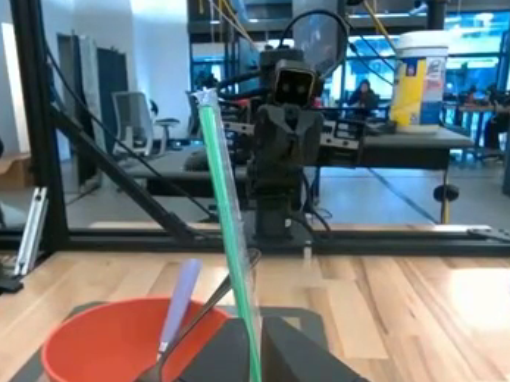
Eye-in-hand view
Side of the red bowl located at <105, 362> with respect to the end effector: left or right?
left
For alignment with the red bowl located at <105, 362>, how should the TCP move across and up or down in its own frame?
101 mm left, 172 mm down
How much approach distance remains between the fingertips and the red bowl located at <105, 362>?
250 mm
